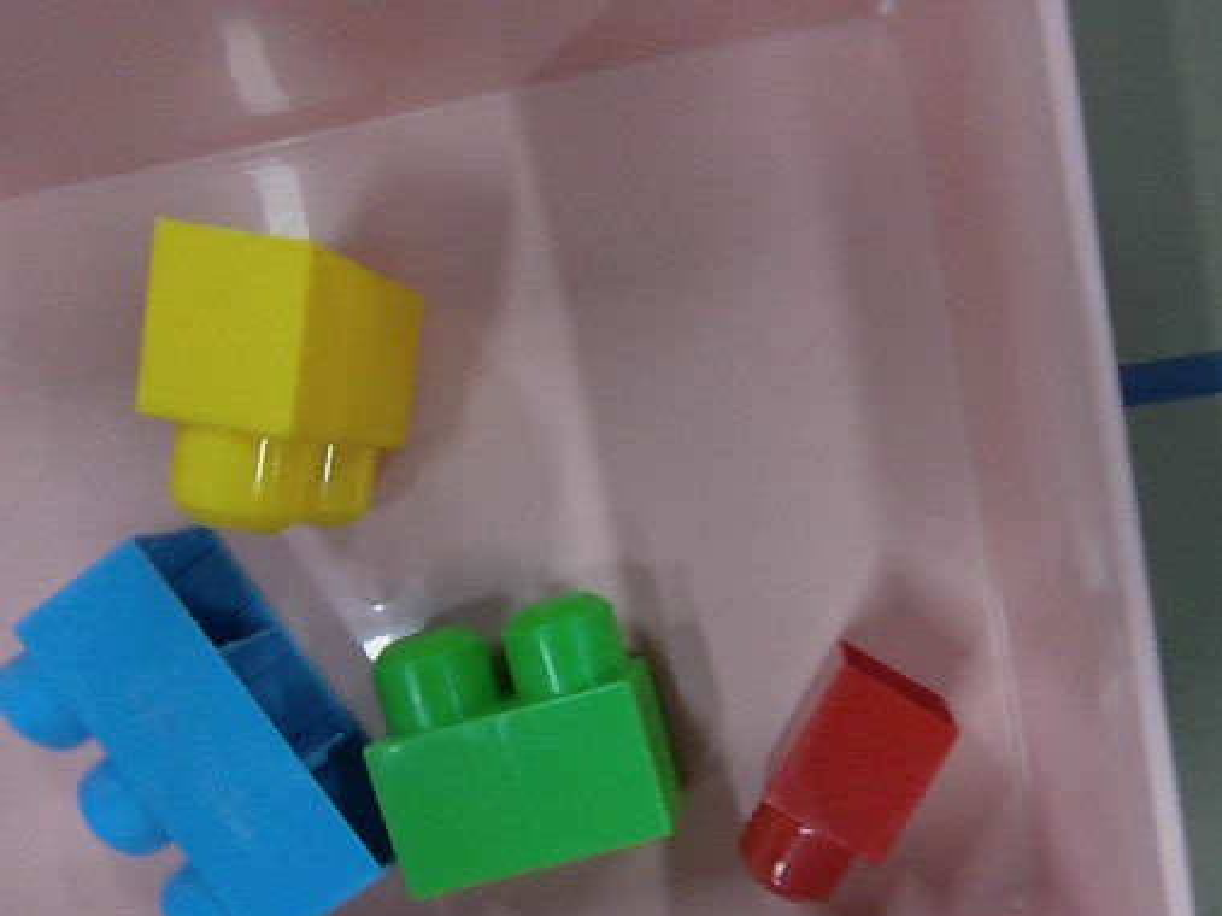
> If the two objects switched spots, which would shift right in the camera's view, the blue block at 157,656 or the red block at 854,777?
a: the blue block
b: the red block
a
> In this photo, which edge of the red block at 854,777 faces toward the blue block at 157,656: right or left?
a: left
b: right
a
